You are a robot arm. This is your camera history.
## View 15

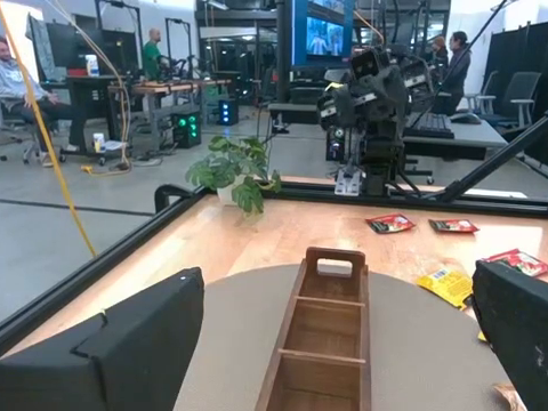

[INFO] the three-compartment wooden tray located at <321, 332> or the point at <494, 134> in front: the three-compartment wooden tray located at <321, 332>
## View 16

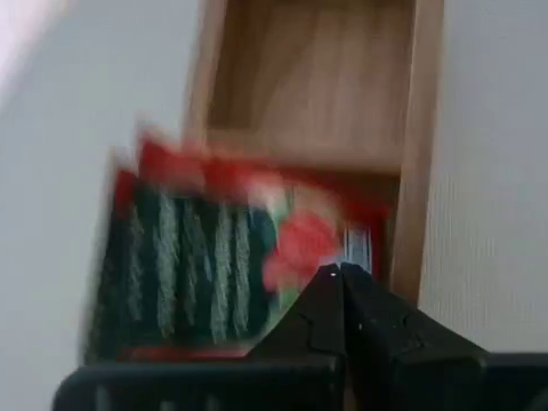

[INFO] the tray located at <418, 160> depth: 0.1 meters
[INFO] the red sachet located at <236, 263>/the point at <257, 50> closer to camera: the red sachet located at <236, 263>
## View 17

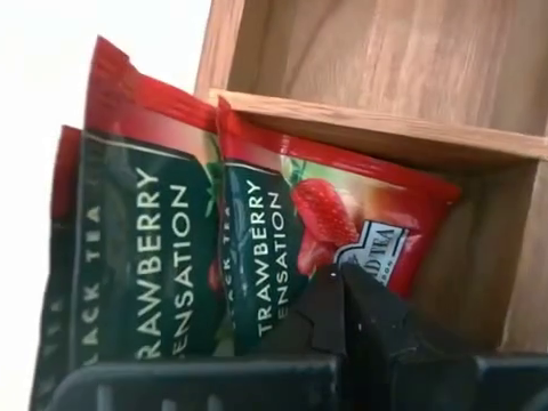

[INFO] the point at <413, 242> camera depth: 0.1 meters
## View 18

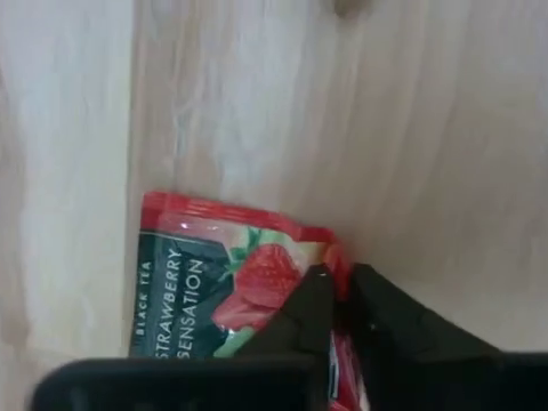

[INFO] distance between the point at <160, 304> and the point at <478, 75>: 0.1 meters
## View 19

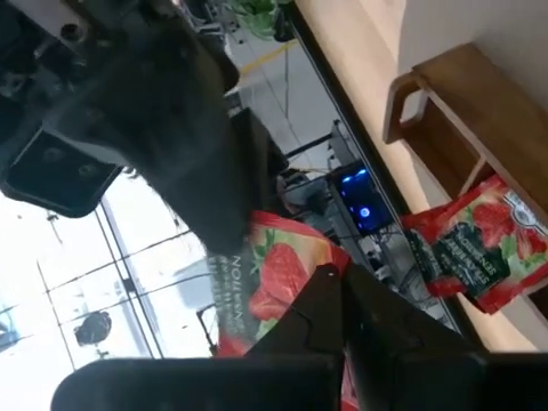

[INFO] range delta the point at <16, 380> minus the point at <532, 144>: 3.0 meters
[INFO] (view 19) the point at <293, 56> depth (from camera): 3.4 meters
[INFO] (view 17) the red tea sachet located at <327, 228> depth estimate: 0.1 meters
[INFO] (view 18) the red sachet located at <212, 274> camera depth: 0.1 meters
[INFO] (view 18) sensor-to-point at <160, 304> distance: 0.1 meters
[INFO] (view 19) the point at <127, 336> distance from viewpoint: 3.3 meters
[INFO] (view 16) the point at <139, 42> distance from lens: 0.2 meters
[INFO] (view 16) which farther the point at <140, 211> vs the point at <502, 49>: the point at <502, 49>
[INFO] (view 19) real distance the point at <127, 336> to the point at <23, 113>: 3.6 meters
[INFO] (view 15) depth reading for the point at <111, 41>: 4.3 meters
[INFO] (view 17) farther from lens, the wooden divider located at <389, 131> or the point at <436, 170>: the point at <436, 170>
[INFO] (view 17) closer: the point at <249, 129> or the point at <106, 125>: the point at <106, 125>
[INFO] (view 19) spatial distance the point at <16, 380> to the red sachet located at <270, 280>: 4.0 meters
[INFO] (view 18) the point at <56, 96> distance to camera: 0.1 meters
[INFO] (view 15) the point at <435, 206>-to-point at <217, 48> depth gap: 4.1 meters
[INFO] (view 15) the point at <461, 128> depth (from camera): 1.3 meters
